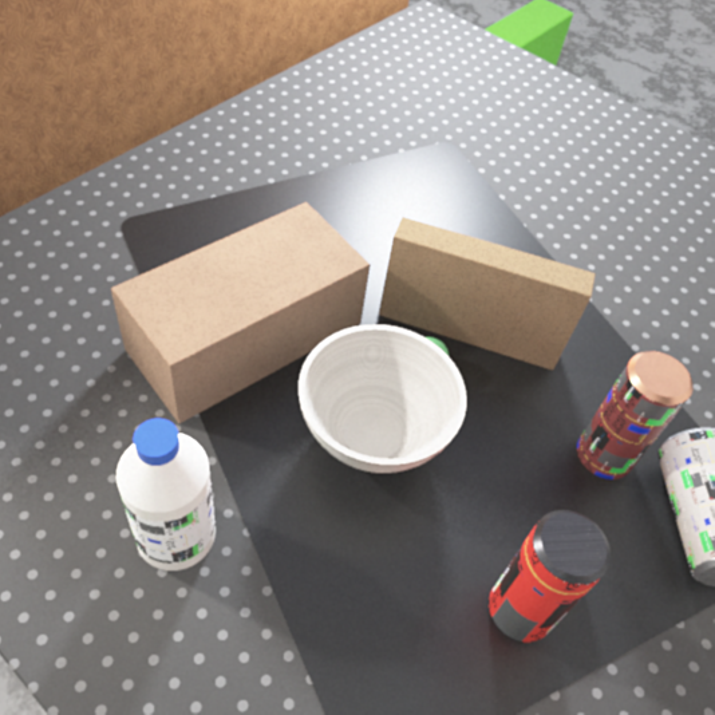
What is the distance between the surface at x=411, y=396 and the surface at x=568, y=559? 24.1 centimetres
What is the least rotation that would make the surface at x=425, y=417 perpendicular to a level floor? 36°
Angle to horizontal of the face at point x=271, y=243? 0°
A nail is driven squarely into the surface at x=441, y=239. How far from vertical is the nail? 0°
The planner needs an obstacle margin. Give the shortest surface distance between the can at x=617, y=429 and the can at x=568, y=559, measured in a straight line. 12.7 centimetres
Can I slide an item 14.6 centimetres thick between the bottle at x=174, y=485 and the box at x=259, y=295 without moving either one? no
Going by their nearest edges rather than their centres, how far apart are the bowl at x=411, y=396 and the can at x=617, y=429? 12.2 centimetres
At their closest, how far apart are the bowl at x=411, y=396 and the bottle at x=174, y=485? 9.3 centimetres
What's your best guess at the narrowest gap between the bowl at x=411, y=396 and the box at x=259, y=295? 4.0 centimetres
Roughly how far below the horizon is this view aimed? 52°
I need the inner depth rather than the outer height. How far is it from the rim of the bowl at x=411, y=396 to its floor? 7.2 centimetres
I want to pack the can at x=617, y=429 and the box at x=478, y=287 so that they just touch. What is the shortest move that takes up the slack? 7.7 centimetres
